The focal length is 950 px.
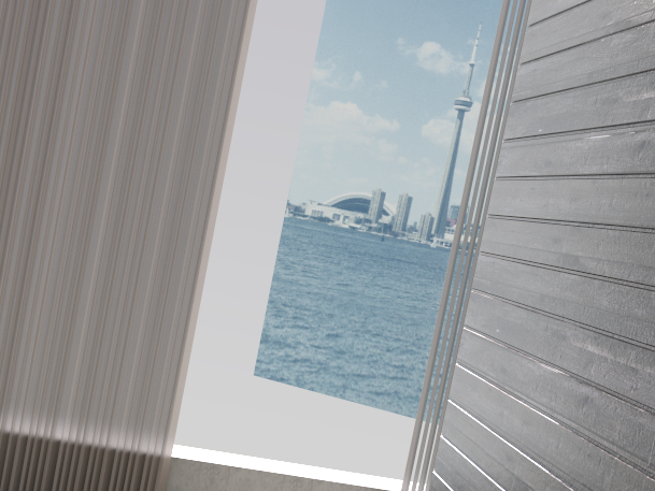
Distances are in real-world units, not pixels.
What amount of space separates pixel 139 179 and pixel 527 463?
1.75m

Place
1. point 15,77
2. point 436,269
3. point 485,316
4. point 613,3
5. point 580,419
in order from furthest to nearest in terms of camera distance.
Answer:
point 436,269 → point 15,77 → point 485,316 → point 613,3 → point 580,419

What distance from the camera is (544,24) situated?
3063 millimetres

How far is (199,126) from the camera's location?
3.49 metres

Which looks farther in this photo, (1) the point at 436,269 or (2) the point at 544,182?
(1) the point at 436,269

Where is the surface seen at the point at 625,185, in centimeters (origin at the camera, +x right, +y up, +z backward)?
(71, 14, -234)

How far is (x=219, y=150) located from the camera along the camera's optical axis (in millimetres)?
3515

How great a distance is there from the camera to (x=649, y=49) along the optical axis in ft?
7.76

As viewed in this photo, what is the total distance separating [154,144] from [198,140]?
162mm

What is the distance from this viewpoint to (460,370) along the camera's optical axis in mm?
3187

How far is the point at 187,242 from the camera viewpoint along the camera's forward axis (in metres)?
3.51

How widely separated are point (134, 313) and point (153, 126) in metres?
0.69

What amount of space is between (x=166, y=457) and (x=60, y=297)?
725mm

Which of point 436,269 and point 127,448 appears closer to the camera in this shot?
point 127,448

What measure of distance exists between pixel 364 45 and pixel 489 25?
4.41 meters

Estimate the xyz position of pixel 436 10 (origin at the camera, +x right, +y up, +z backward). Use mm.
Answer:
(3703, 8079, -33368)

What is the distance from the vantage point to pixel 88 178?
11.4 feet

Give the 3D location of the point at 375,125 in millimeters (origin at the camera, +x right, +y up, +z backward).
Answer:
(1682, 4230, -33915)

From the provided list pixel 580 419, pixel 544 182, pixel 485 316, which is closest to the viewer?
pixel 580 419

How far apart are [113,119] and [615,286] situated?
1.94m

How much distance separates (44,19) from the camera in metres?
3.38

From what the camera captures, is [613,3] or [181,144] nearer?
[613,3]

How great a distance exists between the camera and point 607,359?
2.26m
